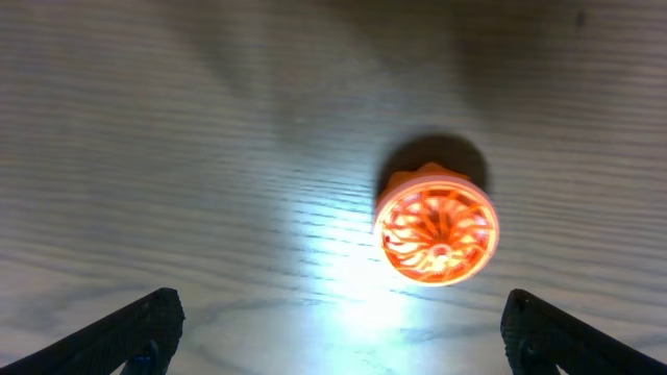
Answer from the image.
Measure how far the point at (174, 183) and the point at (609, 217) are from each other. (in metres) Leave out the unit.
0.210
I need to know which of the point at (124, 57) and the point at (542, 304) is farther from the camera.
point at (124, 57)
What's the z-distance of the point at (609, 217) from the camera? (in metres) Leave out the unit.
0.157
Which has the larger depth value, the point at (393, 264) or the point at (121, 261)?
point at (121, 261)
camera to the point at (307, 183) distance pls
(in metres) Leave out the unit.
0.163
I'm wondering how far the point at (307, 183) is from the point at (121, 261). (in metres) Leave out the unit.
0.119
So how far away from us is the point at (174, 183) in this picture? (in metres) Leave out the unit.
0.169
